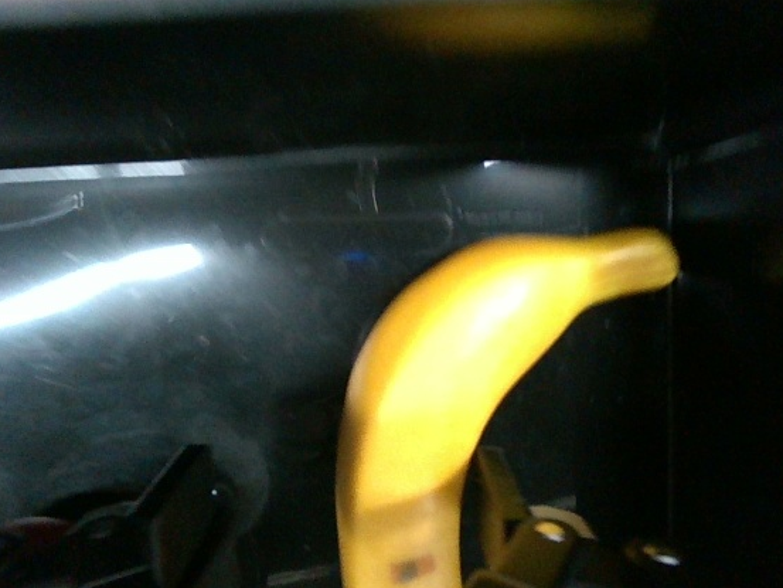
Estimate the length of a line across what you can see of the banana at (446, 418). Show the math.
True span ≈ 10.6 cm
Edge pixels: (343, 572), (568, 237)
Span in the image = sqrt((568 - 343)^2 + (572 - 237)^2) = 404 px
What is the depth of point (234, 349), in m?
0.176
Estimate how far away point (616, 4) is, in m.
0.088
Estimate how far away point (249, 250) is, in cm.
17.3
